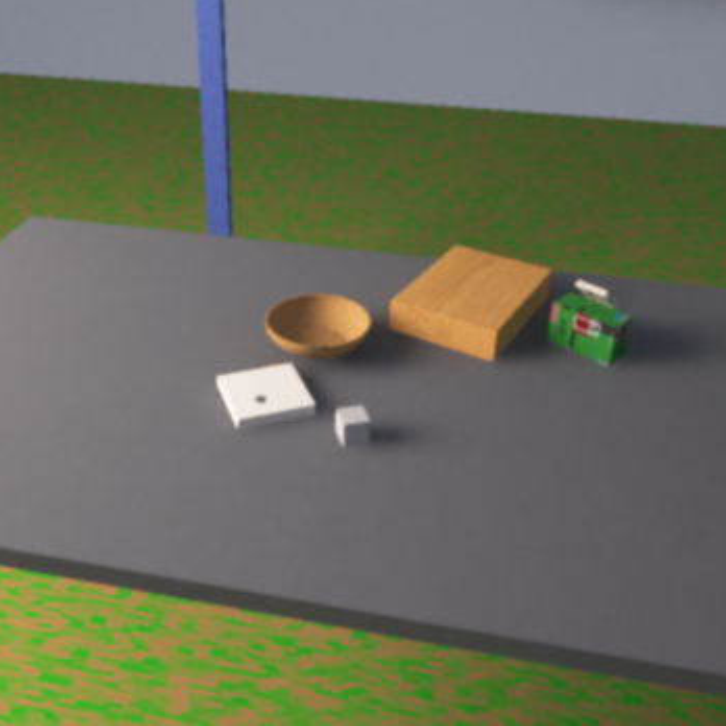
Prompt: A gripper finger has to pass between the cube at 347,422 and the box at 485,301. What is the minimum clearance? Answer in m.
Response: 0.218

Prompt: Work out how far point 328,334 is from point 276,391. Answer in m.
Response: 0.162

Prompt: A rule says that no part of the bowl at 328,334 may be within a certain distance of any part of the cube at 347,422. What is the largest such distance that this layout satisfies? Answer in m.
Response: 0.118

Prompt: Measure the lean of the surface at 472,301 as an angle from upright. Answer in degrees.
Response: 90

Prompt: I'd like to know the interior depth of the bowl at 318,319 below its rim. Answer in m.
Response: 0.036

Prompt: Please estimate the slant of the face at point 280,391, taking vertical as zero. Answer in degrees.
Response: 90

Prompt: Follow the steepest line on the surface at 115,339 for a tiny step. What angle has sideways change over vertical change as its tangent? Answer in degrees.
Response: 90

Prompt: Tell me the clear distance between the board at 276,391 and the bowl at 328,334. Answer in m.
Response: 0.014

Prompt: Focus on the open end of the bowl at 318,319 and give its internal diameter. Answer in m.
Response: 0.136

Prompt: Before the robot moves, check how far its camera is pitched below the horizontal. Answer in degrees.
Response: 33

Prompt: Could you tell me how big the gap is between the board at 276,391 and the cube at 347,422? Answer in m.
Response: 0.040

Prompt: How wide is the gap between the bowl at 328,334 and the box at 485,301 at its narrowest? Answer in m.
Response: 0.041

